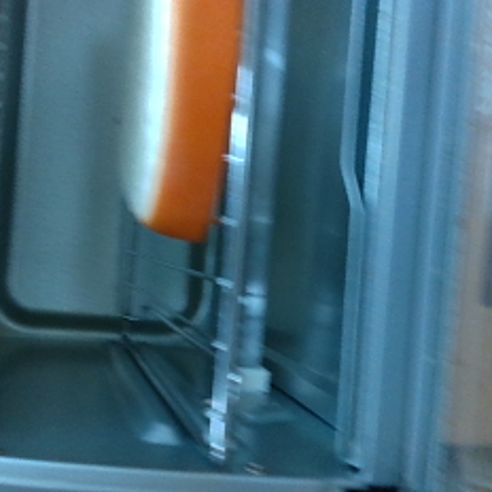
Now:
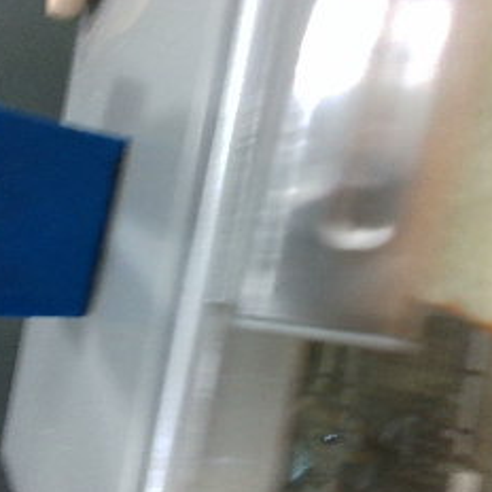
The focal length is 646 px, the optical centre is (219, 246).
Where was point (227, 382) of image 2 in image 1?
out of view
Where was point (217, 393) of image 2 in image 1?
out of view
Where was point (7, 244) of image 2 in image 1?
out of view
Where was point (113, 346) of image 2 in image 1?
out of view
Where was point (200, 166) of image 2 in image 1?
out of view
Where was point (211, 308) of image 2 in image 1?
out of view
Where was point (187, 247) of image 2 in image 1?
out of view
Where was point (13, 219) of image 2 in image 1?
out of view
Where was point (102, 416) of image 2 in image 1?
out of view
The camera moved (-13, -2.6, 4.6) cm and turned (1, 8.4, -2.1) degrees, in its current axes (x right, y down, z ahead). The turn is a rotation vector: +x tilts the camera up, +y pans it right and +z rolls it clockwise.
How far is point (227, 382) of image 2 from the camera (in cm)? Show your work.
Same point in image 1: out of view, so can't triangulate
Depth by eye ≈ 12.4 cm
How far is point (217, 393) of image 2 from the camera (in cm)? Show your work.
Same point in image 1: out of view, so can't triangulate
Depth by eye ≈ 12.3 cm
